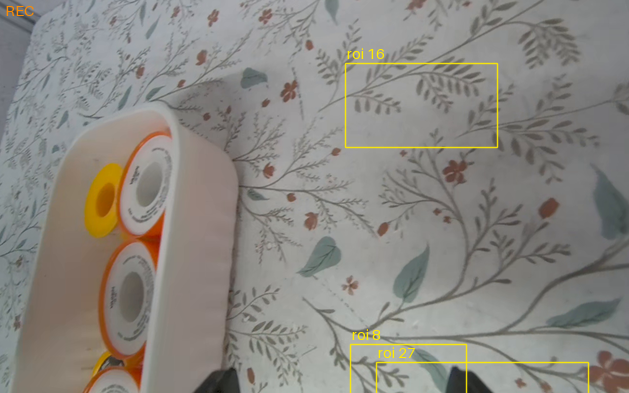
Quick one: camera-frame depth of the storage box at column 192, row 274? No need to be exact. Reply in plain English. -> It's about 209 millimeters away.
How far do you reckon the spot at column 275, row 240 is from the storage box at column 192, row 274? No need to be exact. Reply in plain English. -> 57 millimeters or so.
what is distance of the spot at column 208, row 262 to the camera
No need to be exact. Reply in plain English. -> Estimated at 222 millimeters.
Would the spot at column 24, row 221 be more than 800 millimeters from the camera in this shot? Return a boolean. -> False
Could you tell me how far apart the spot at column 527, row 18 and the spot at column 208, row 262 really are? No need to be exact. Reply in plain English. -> About 235 millimeters.
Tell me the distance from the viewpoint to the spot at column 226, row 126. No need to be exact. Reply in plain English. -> About 293 millimeters.
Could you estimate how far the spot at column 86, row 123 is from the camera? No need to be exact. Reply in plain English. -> It's roughly 446 millimeters from the lens.
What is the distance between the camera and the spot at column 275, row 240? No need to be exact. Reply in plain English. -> It's roughly 236 millimeters from the lens.
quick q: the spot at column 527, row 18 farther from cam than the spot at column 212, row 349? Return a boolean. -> False
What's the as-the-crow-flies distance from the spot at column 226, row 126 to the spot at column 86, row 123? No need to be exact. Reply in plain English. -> The distance is about 266 millimeters.
